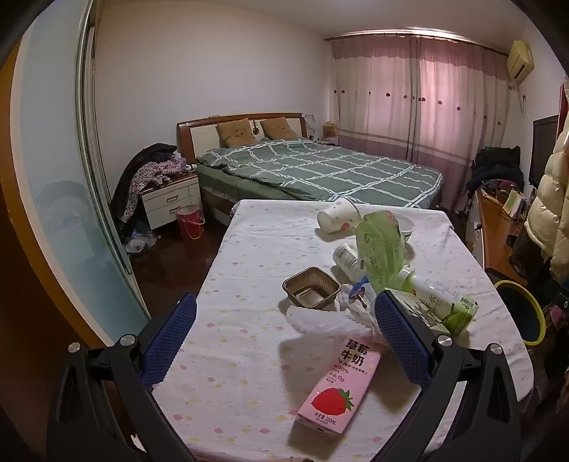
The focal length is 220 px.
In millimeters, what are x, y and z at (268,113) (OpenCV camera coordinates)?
(-181, -1621, 2621)

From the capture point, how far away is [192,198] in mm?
1954

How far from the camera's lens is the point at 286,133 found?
2675mm

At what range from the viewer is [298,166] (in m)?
1.764

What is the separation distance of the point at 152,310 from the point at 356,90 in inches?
148.29

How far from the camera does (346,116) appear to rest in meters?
3.071

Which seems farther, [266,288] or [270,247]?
[270,247]

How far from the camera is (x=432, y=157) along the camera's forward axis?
7.648 feet

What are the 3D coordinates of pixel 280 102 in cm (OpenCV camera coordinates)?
(-2.9, -187.1, 269.9)

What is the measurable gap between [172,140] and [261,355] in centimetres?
236.5

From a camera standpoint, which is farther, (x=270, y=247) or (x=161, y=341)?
(x=270, y=247)

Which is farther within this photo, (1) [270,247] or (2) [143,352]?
(1) [270,247]

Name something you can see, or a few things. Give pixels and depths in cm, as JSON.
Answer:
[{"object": "pink carton", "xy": [332, 385], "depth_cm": 17.4}]

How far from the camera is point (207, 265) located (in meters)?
1.579

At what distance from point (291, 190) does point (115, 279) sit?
1044 mm

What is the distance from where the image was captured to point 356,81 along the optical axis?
2695 mm

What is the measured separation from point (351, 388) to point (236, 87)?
2.887m

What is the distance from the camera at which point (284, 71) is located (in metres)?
2.514
